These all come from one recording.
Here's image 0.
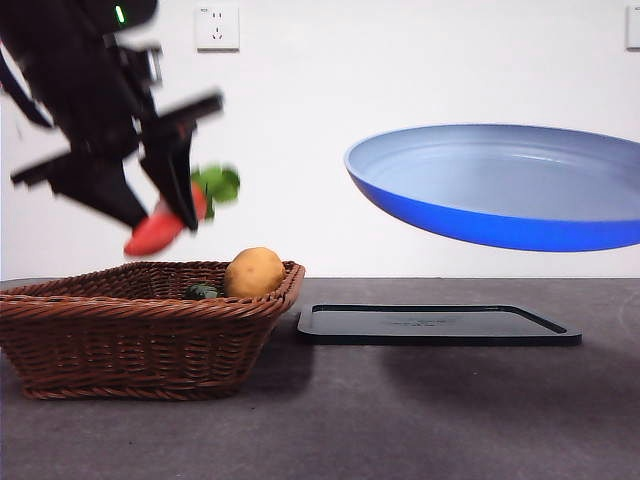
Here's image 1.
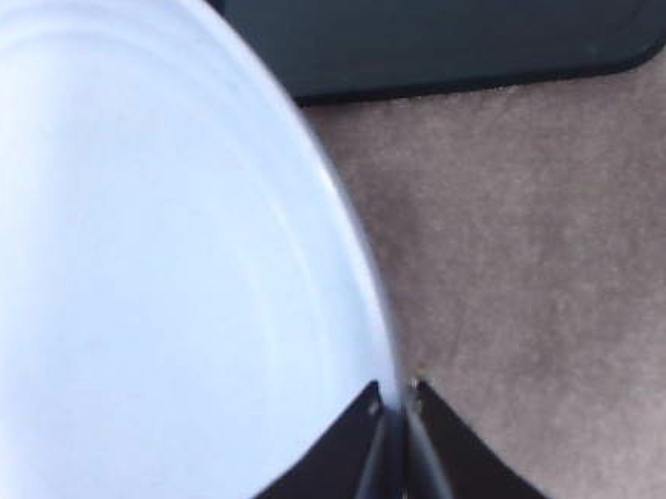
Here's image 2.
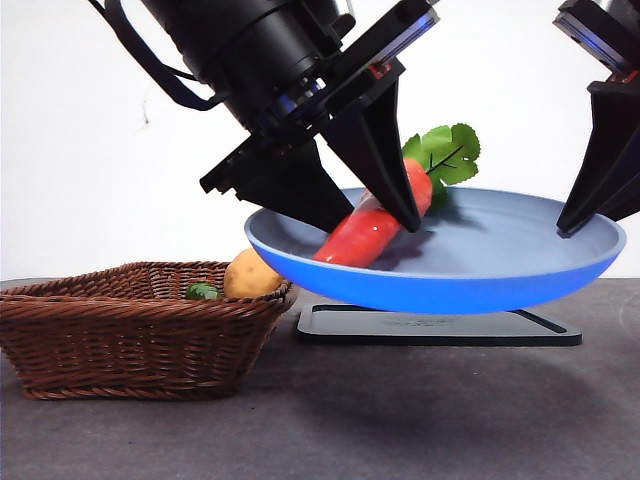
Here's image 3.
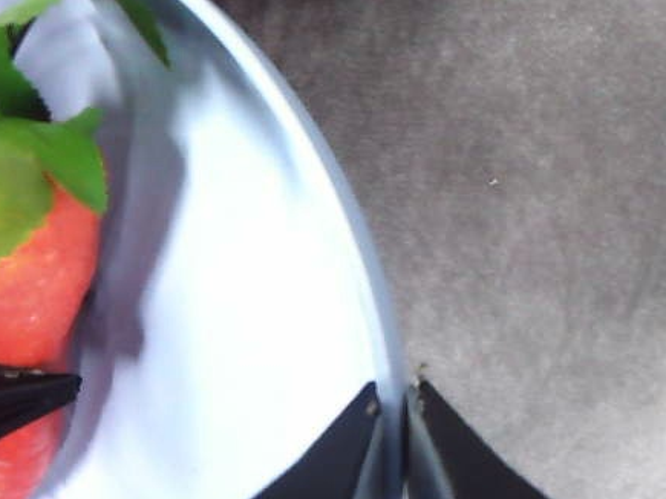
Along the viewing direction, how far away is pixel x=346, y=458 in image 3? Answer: That's 97 mm.
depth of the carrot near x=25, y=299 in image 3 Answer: 181 mm, roughly.
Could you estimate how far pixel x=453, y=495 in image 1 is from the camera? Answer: Roughly 86 mm from the viewpoint.
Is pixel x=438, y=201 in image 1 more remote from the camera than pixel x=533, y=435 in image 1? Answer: yes
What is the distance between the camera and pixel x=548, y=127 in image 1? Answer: About 272 mm.
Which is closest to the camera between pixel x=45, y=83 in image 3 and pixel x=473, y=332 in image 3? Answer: Pixel x=45, y=83 in image 3.
